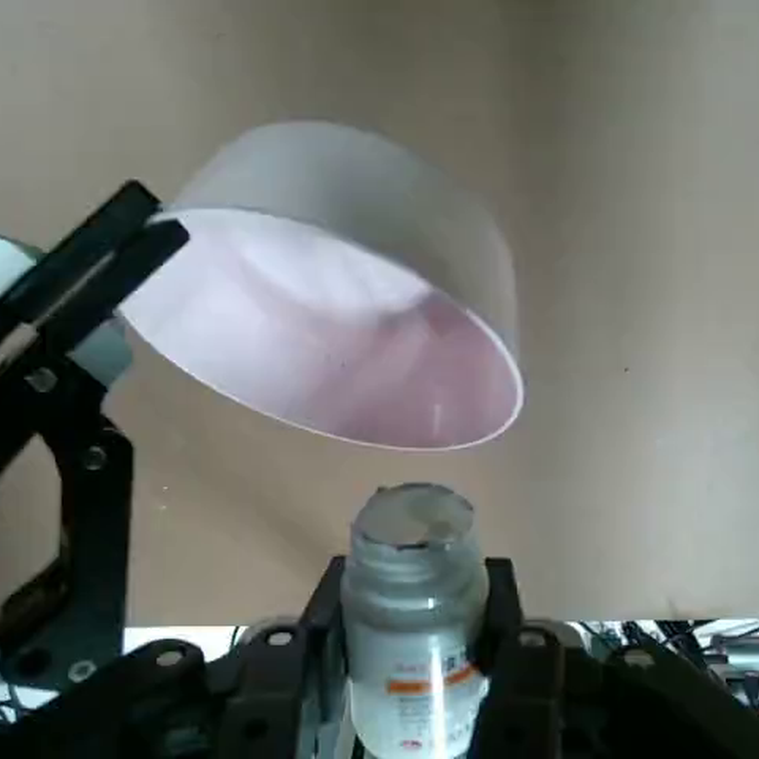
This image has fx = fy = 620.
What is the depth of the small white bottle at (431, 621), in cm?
12.8
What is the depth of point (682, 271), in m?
0.428
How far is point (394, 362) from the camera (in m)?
0.281
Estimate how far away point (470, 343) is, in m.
0.248
